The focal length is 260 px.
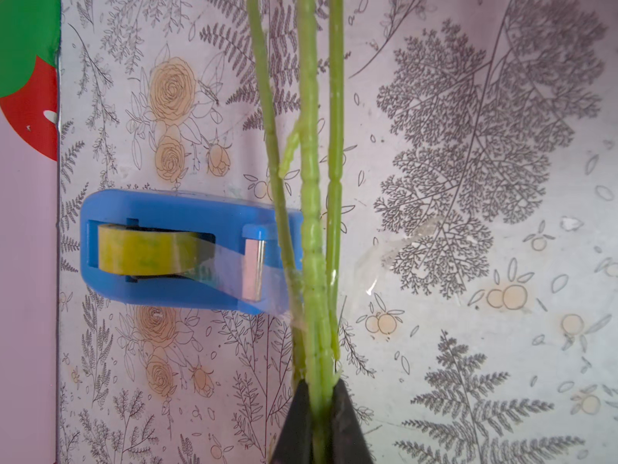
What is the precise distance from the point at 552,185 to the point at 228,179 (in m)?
0.160

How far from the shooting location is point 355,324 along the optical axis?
13.4 cm

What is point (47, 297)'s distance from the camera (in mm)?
229

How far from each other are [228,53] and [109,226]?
10.8 cm

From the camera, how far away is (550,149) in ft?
0.336

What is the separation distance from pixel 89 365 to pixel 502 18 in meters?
0.330

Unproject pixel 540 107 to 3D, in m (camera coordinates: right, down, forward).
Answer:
(0.096, -0.048, 0.103)

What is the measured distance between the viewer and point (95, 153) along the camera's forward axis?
19.8 cm

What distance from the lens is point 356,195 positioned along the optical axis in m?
0.132

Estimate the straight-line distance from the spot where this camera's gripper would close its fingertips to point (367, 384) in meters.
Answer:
0.052

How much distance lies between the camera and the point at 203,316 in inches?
6.68

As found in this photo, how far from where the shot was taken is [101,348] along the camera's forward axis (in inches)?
8.12

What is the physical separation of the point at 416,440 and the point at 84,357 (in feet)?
0.814

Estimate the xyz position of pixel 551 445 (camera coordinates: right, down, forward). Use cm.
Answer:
(10.8, 8.8, 10.5)

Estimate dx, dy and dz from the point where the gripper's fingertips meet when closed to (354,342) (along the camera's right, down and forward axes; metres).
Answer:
(0.018, 0.001, 0.041)

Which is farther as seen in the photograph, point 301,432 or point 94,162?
point 94,162

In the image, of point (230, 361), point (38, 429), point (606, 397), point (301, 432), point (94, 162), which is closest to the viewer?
point (301, 432)

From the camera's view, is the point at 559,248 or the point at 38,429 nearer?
the point at 559,248

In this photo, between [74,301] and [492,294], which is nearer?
[492,294]

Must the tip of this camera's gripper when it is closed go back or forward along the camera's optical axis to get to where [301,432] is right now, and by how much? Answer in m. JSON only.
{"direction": "back", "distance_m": 0.034}

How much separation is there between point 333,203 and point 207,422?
15.8 centimetres

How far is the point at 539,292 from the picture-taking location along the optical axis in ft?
0.345

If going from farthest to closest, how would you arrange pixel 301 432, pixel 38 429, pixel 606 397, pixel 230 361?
pixel 38 429
pixel 230 361
pixel 606 397
pixel 301 432

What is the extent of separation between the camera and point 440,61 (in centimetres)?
11.6

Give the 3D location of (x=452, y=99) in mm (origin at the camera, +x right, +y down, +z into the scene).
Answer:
(65, -56, 115)

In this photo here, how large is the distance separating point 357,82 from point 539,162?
87 millimetres

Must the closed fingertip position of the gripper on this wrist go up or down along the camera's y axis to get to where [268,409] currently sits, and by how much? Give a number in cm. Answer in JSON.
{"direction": "down", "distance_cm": 4.7}
